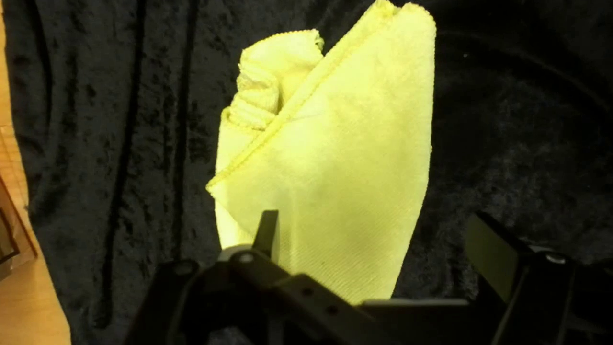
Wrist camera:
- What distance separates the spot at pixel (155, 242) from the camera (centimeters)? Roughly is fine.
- 27 cm
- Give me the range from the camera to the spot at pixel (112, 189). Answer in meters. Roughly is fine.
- 0.26 m
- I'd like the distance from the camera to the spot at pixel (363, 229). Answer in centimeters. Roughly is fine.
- 19 cm
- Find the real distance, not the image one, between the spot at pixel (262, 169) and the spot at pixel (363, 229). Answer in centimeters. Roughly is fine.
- 6 cm
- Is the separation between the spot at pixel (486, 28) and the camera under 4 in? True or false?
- False
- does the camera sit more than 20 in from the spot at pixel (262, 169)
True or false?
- False
